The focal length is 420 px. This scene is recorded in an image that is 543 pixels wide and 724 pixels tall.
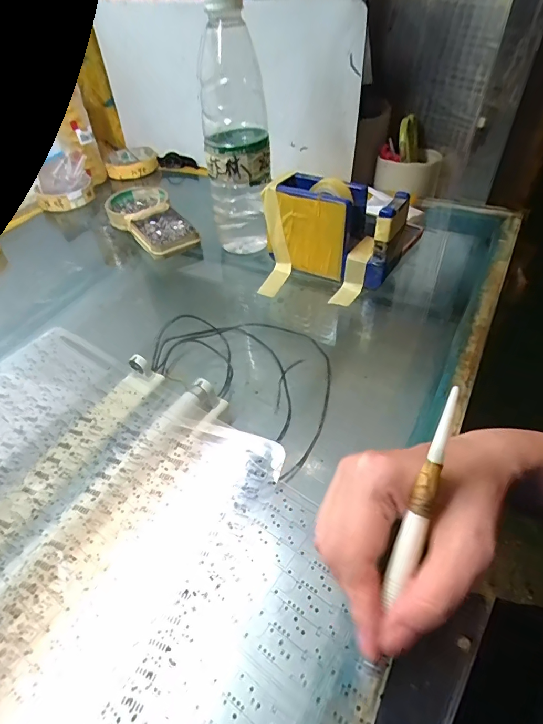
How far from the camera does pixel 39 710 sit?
18.8 cm

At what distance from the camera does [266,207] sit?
0.428 m

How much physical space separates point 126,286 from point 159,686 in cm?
67.5

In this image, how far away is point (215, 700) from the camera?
189 millimetres

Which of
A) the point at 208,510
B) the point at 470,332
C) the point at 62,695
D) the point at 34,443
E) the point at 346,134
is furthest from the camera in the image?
the point at 346,134

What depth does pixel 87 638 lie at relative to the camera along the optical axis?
8.27 inches

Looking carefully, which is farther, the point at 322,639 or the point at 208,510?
the point at 208,510

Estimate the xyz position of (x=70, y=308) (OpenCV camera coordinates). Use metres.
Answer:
(-0.350, -0.092, 0.716)

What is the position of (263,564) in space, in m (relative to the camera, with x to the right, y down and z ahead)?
(-0.005, 0.116, 0.234)

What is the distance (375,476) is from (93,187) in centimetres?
65.2

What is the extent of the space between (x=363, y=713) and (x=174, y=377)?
454 mm

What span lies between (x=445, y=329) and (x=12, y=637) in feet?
2.026

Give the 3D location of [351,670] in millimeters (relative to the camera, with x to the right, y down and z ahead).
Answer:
(39, 149, 197)

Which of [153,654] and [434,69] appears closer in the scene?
[153,654]

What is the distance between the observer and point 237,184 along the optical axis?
1.417ft

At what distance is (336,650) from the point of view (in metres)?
0.203

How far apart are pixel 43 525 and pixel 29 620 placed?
5.6 cm

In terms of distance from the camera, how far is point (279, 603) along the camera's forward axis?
0.219 meters

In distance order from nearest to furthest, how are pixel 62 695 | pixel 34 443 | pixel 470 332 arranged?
pixel 62 695 < pixel 34 443 < pixel 470 332

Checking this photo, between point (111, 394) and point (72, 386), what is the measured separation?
3.9 centimetres

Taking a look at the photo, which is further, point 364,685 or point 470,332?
point 470,332

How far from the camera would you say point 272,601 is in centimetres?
22.0

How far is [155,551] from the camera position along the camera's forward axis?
9.48 inches
